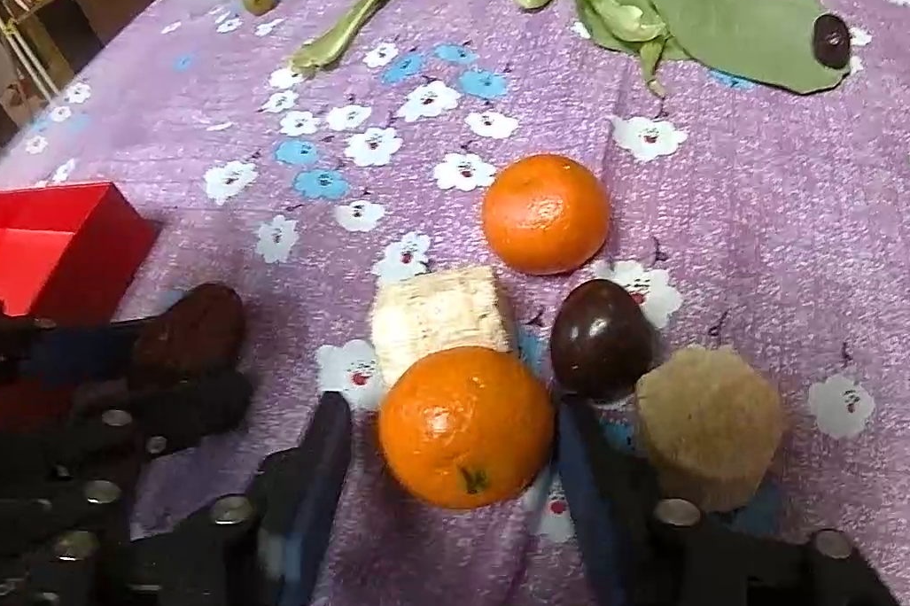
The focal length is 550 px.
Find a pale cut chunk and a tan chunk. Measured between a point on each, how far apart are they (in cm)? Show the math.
Pale cut chunk: pixel (443, 314), depth ≈ 12.3 cm
Tan chunk: pixel (709, 425), depth ≈ 9.5 cm
Gap across the image ≈ 5.6 cm
Depth gap = 12.3 - 9.5 = 2.8 cm
Straight-line distance = sqrt(gap across the image^2 + depth gap^2) = sqrt(5.6^2 + 2.8^2) = 6.3 cm
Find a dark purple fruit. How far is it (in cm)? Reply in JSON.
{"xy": [601, 338], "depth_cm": 11.4}
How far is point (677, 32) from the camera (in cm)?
19.8
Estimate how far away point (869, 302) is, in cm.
11.9
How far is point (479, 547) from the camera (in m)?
0.11
